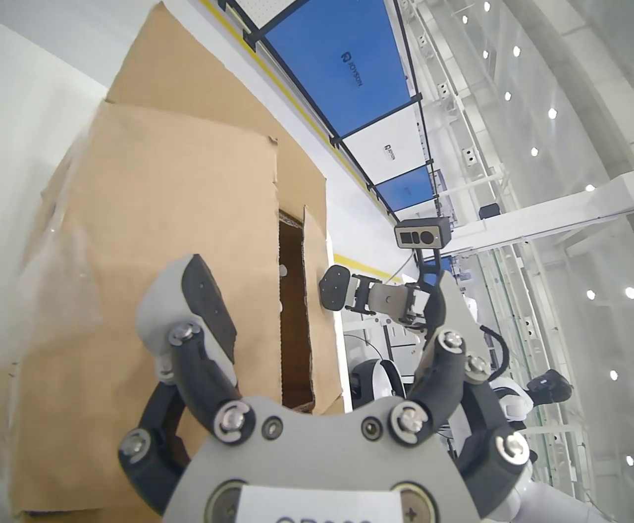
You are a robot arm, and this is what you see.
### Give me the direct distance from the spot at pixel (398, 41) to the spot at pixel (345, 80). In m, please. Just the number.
0.6

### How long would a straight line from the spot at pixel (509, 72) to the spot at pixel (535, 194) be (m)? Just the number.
4.3

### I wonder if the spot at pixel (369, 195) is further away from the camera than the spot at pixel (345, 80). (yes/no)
yes

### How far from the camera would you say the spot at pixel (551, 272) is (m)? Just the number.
7.1

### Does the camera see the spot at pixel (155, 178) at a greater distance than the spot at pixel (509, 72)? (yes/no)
no

